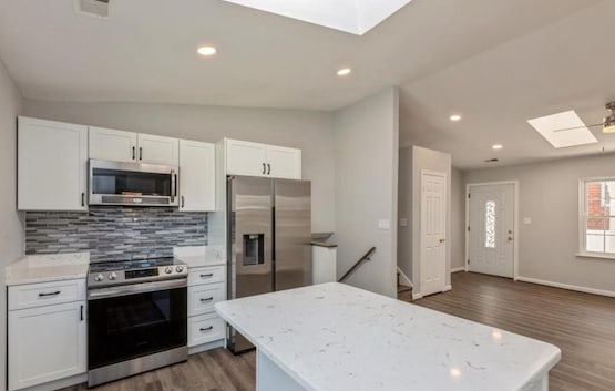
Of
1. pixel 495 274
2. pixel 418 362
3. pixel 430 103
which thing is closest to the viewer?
pixel 418 362

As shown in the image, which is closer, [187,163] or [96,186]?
[96,186]

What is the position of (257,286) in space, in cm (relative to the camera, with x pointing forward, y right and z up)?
(319, -52, -94)

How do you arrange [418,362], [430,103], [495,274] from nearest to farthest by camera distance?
[418,362] < [430,103] < [495,274]

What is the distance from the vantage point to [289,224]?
3.40 meters

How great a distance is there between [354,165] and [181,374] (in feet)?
10.1

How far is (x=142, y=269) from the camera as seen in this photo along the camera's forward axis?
8.66 ft

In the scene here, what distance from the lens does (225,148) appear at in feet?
10.9

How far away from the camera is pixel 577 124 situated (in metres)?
4.71

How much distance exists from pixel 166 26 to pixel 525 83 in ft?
11.8

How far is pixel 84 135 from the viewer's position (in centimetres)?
274

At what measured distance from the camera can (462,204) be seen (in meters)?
7.39

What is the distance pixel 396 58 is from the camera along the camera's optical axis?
2977 mm

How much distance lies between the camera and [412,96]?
159 inches

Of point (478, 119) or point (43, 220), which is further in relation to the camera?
point (478, 119)

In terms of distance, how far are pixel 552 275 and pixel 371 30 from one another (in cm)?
619

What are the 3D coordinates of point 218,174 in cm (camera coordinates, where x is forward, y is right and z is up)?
(340, -96, 22)

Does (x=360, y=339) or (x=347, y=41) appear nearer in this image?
(x=360, y=339)

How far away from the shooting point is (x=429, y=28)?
248 centimetres

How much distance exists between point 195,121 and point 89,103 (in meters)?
1.02

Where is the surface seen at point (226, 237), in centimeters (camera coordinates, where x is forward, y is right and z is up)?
(317, -83, -44)

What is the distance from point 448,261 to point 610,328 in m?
2.11

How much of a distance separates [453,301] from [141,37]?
512 centimetres
